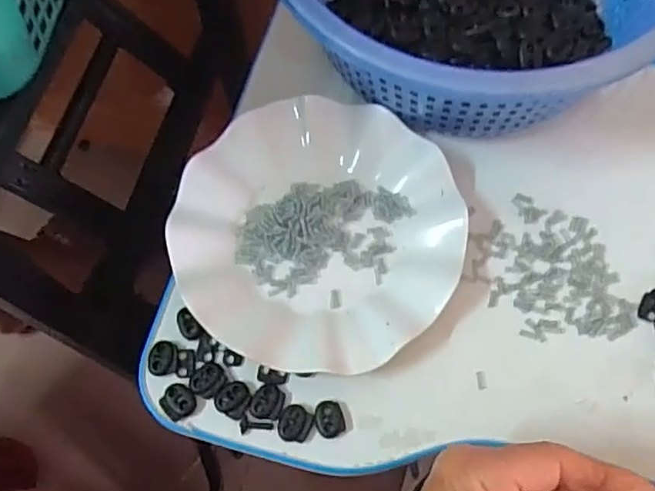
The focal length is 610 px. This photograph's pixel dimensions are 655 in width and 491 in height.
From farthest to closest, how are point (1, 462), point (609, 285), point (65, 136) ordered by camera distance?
point (1, 462) > point (65, 136) > point (609, 285)

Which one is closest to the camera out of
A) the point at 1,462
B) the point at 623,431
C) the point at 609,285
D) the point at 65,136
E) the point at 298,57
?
the point at 623,431

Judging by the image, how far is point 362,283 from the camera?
15.26 inches

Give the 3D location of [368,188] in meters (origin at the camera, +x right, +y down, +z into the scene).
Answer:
(0.027, -0.038, 0.411)

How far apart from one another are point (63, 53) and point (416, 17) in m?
0.288

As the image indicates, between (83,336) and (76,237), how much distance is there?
3.50 inches

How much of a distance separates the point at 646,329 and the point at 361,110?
0.231m

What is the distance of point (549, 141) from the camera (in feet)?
1.397

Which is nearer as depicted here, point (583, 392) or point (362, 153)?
point (583, 392)

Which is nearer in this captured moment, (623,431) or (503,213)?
(623,431)

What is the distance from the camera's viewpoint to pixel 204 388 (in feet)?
1.204

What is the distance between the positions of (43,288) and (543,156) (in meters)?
0.404

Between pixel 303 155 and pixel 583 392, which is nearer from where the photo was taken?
pixel 583 392

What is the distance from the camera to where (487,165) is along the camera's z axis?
1.383 feet

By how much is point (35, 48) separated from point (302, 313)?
20.6cm

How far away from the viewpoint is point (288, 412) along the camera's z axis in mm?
359

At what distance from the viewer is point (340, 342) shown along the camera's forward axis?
36.0 centimetres

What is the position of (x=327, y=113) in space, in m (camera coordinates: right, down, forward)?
(0.000, -0.090, 0.422)

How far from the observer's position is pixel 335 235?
39.9 centimetres

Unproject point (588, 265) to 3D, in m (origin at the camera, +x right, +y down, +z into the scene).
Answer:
(0.168, 0.013, 0.390)

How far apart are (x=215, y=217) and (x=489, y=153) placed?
193mm

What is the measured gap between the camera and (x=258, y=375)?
370 mm

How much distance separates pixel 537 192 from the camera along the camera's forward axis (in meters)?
0.411
